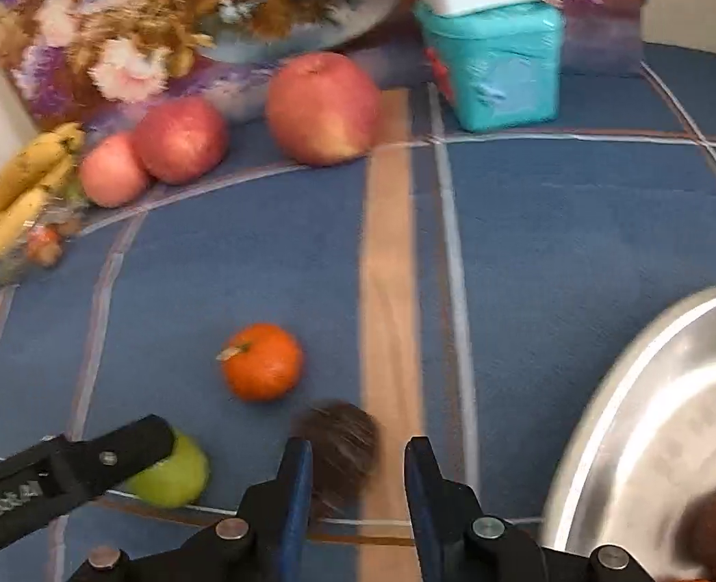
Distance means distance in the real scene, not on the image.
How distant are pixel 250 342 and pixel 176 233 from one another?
149mm

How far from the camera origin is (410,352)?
0.188 meters

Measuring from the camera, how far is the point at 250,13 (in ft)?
0.916

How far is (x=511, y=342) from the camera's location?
177 mm

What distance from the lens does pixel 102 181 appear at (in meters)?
0.316

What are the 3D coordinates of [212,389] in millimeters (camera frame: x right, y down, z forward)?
(-77, 51, 209)

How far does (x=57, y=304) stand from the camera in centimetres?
30.1

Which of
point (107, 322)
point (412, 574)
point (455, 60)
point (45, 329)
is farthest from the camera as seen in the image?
point (45, 329)

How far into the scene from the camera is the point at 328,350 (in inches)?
7.89

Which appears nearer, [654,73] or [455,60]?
[455,60]

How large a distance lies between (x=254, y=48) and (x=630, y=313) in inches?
12.92

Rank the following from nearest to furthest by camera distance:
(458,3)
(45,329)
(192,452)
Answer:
(192,452) → (458,3) → (45,329)

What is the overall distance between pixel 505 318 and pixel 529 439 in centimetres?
5.5

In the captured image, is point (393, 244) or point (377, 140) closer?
point (393, 244)

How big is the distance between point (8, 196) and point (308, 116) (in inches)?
13.16

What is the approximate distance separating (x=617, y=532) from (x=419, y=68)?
0.337 metres

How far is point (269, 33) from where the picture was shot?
293 millimetres

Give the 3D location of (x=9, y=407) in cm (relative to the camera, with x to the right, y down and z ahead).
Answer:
(-29.8, 8.8, 25.7)

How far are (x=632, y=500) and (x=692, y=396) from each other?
54 millimetres

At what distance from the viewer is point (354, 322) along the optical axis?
0.204 meters

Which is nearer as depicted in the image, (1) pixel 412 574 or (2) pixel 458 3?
(1) pixel 412 574

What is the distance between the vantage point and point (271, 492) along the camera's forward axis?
84 millimetres

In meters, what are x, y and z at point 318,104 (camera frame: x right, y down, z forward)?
(-0.023, -0.115, 0.240)
